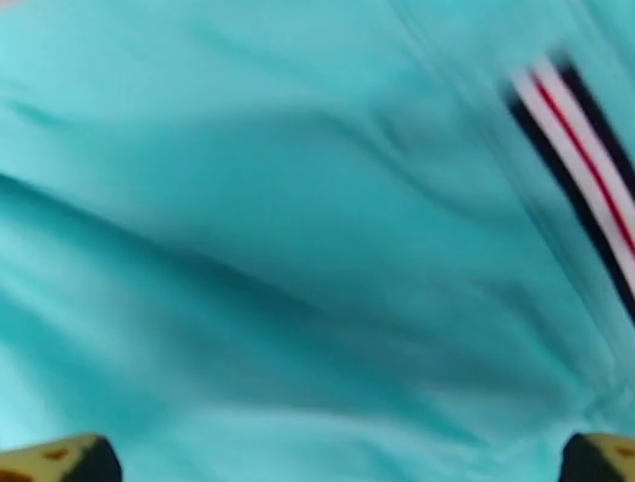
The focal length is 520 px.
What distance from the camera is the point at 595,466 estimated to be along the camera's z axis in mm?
78

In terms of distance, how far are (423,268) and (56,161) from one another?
125 mm

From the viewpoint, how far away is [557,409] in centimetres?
13.8

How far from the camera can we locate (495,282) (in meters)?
0.143

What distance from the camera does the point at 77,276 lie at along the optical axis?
14.9 centimetres

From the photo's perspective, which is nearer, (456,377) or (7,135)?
(456,377)

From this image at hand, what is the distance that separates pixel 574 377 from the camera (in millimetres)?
139

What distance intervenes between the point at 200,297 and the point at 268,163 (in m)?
0.044

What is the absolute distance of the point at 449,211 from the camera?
0.146 m

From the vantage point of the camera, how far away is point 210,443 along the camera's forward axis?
0.142 meters

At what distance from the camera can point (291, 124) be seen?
0.502 feet

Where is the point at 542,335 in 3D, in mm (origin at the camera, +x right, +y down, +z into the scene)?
(66, 29, 141)

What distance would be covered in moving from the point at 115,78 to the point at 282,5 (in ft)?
0.202

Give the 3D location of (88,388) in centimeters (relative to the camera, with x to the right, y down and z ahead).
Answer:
(-7.3, 4.7, 14.5)

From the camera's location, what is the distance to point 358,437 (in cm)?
14.1

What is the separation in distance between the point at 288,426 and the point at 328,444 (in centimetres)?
1.3

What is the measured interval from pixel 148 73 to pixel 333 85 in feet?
0.204

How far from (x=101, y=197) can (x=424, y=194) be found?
0.330 feet

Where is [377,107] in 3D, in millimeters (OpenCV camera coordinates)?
(18, -40, 150)
